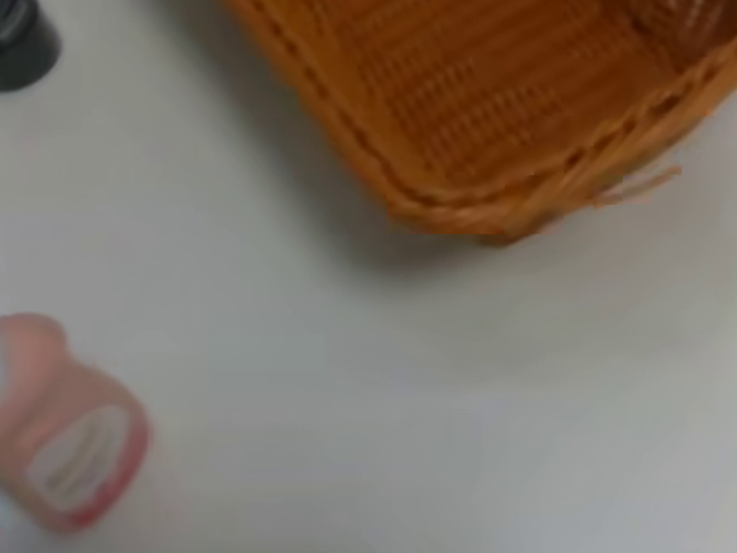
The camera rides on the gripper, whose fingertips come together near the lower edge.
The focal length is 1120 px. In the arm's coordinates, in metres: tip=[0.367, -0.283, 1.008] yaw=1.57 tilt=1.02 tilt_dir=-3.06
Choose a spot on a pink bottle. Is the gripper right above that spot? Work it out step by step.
Pink bottle: at (59, 434)
Where the gripper would land: below the image
Offset right in the image: about -0.147 m
Offset up in the image: about 0.123 m
Image right, in the arm's axes = (cos(yaw), sin(yaw)) = (cos(1.57), sin(1.57)) = (0.001, 1.000)
Image up, in the arm's axes = (-sin(yaw), cos(yaw)) = (-1.000, 0.001)
Move = offset right * image right + offset up * image up = -0.147 * (0.001, 1.000) + 0.123 * (-1.000, 0.001) = (-0.123, -0.147) m
Goal = tip + move = (0.367, -0.283) + (-0.123, -0.147) = (0.244, -0.430) m
Length of the move = sqrt((-0.123)^2 + (-0.147)^2) = 0.192 m
Lined up (within 0.02 m)? 0.192 >= 0.02, so no
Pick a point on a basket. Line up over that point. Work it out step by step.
Basket: at (505, 6)
Where the gripper would land: below the image
Offset right in the image: about 0.005 m
Offset up in the image: about 0.331 m
Image right, in the arm's axes = (cos(yaw), sin(yaw)) = (cos(1.57), sin(1.57)) = (0.001, 1.000)
Image up, in the arm's axes = (-sin(yaw), cos(yaw)) = (-1.000, 0.001)
Move = offset right * image right + offset up * image up = 0.005 * (0.001, 1.000) + 0.331 * (-1.000, 0.001) = (-0.331, 0.005) m
Goal = tip + move = (0.367, -0.283) + (-0.331, 0.005) = (0.036, -0.278) m
Length of the move = sqrt((-0.331)^2 + 0.005^2) = 0.331 m
Lined up before the move (within 0.02 m)? 0.331 >= 0.02, so no
